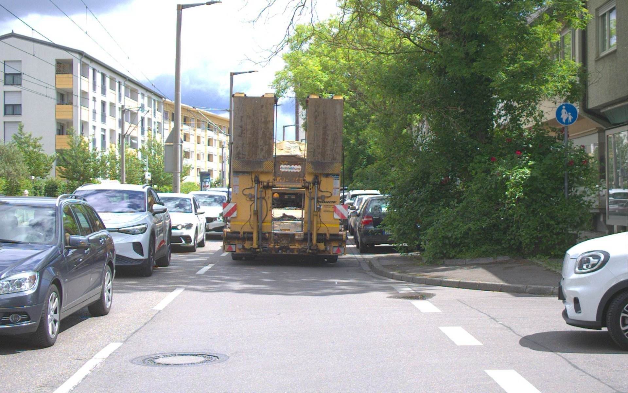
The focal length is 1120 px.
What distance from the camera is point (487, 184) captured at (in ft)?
70.6

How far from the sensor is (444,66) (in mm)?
23025

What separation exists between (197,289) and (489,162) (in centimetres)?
709

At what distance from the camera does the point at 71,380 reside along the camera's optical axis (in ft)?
30.7

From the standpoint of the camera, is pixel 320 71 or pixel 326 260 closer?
pixel 326 260

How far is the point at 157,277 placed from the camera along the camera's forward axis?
19.3m

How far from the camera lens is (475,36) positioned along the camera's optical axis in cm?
2223

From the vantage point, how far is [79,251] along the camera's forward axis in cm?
1165

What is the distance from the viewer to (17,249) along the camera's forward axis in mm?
11374

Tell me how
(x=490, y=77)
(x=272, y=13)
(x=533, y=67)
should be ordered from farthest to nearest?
(x=272, y=13), (x=490, y=77), (x=533, y=67)

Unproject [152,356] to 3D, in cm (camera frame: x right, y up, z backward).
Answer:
(-151, -154, -1062)

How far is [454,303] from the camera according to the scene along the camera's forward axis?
15.6 meters

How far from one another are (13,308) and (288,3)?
1724 centimetres

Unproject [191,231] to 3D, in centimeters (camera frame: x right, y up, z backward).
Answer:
(-293, -93, -2728)

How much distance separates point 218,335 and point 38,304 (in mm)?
2434

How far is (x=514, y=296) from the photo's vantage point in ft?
54.5

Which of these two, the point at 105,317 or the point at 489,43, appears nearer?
the point at 105,317

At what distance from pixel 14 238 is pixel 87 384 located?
4743 mm

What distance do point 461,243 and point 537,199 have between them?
172 centimetres

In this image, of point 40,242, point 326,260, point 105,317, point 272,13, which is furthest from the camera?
point 272,13

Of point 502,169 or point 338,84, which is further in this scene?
point 338,84

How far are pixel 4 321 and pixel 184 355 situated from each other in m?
1.69

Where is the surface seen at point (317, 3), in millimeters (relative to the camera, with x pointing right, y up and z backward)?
(141, 4484, -26826)
